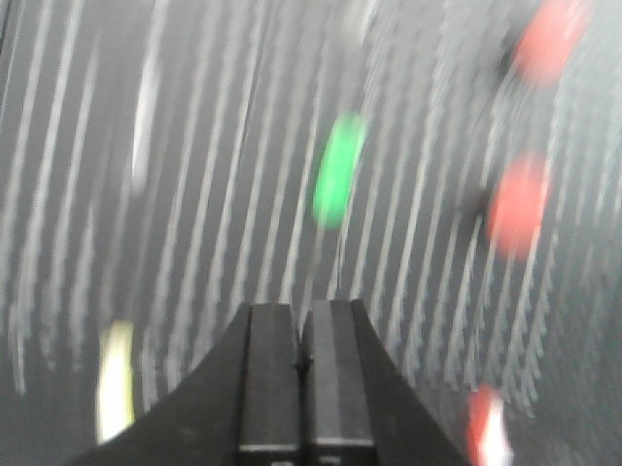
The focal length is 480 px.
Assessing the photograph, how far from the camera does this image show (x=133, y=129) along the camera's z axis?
0.958 feet

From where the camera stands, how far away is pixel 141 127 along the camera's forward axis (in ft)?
0.961

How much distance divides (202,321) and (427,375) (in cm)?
15.9

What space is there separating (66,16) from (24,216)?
0.119 metres

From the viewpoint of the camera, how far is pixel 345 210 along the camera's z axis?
1.046 ft

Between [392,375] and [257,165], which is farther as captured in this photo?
[257,165]

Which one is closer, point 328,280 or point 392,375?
point 392,375

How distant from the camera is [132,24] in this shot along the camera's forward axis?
0.917 ft

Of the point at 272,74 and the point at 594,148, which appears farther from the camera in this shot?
the point at 594,148

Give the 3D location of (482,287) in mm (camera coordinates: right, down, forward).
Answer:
(127, 53, 336)

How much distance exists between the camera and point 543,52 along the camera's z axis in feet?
1.112

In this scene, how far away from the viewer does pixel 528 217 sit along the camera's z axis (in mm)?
343

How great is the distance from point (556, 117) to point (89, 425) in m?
0.369

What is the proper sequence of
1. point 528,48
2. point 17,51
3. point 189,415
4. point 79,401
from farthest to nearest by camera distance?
point 528,48
point 79,401
point 17,51
point 189,415

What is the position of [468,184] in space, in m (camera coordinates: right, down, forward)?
(0.116, -0.019, 0.332)

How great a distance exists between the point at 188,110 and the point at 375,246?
15.1 cm

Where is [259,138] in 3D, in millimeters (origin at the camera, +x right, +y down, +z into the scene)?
(-27, -47, 305)

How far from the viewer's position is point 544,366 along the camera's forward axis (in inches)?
13.72

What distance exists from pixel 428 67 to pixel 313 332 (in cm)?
27.0

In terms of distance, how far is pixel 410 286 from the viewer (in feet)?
1.083

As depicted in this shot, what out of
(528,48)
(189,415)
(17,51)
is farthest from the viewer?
(528,48)

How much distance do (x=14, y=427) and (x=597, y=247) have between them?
1.335ft

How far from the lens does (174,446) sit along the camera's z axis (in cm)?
6.2
